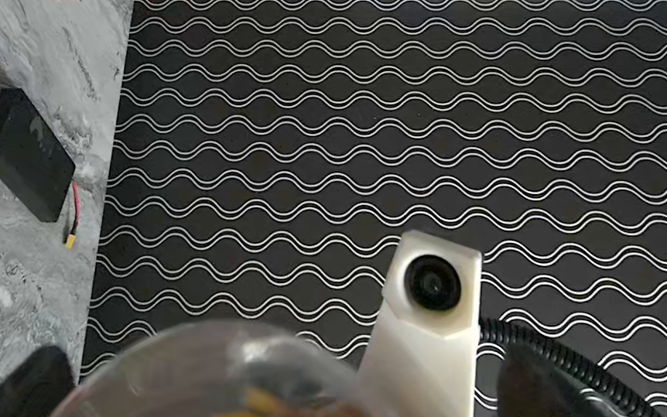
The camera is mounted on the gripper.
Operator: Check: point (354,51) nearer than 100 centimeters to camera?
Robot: yes
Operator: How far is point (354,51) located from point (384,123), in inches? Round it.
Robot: Estimated: 5 inches.
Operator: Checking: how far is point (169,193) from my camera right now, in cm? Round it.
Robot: Looks like 79 centimeters.
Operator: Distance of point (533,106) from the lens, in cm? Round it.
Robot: Close to 81 centimeters.
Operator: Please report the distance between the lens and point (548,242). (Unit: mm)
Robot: 780 millimeters from the camera.
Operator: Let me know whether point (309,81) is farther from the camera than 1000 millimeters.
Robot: no
